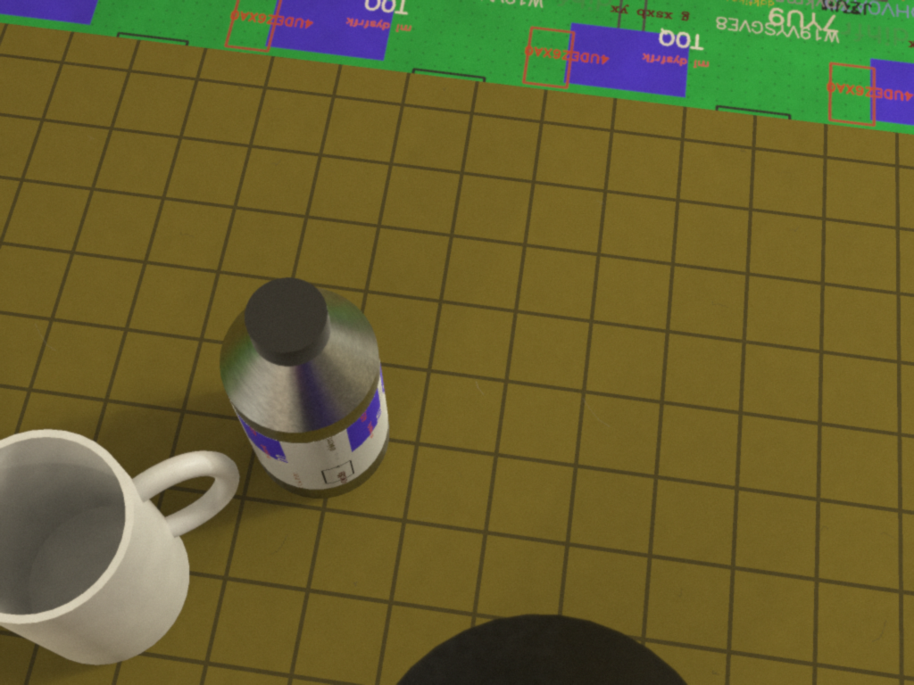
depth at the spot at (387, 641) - 503 millimeters
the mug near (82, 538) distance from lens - 517 millimeters
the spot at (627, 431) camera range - 543 millimeters
